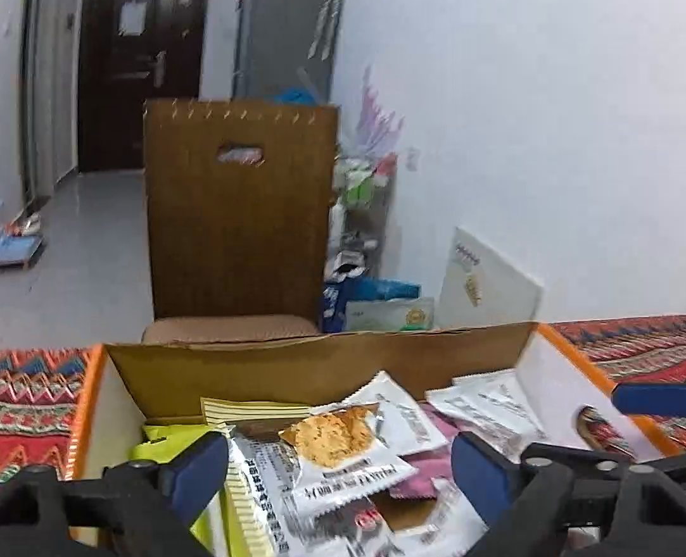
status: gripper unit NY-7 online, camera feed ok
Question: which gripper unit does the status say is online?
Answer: unit NY-7

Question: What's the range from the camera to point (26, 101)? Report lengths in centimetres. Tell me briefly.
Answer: Maybe 253.5 centimeters.

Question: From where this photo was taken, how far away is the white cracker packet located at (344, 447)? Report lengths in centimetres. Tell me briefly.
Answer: It's roughly 23.5 centimeters from the lens.

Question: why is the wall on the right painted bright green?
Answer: it's not green, it's white

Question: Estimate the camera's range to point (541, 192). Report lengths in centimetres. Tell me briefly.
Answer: The depth is 102.2 centimeters.

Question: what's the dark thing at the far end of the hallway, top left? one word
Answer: door

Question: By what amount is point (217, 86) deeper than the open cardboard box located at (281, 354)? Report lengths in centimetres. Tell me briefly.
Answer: The gap is 360.6 centimeters.

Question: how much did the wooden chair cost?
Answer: can't tell from a photo

